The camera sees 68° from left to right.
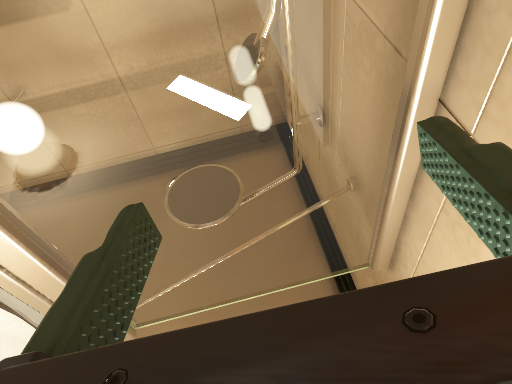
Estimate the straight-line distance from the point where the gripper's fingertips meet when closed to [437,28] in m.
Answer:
0.232

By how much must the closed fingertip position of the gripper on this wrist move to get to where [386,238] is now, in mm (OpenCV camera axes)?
(179, 70, 391)

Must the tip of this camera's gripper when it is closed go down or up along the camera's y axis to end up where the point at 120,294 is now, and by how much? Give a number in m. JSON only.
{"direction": "down", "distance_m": 0.037}

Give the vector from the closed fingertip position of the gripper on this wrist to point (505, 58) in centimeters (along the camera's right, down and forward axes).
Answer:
(16.8, -9.2, 11.5)

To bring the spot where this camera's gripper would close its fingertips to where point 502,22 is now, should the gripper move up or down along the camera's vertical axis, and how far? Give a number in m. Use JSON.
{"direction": "up", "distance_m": 0.114}

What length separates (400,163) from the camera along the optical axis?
1.372 feet

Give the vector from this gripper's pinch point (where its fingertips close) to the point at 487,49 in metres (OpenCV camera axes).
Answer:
(0.164, -0.103, 0.129)

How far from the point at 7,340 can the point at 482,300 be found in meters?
0.647

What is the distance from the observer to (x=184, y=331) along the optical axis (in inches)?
2.70

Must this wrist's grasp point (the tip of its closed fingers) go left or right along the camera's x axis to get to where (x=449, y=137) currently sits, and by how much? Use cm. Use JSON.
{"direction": "right", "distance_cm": 5.3}

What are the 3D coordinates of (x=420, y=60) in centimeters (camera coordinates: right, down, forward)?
(14.0, -11.2, 32.1)

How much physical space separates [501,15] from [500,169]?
0.740ft

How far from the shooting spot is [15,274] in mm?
413

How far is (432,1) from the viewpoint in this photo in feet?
0.929

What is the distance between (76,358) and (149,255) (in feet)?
0.260

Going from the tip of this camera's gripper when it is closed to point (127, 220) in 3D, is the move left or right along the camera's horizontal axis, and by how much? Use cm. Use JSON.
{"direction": "left", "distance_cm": 5.8}

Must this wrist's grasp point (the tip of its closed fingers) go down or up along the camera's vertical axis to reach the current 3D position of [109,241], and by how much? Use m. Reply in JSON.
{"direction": "down", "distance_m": 0.021}

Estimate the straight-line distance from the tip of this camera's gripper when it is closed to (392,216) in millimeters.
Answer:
389

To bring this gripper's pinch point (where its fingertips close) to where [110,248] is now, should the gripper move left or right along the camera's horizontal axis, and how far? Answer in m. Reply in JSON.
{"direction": "left", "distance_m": 0.059}

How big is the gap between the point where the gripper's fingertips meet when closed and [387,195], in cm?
35.6
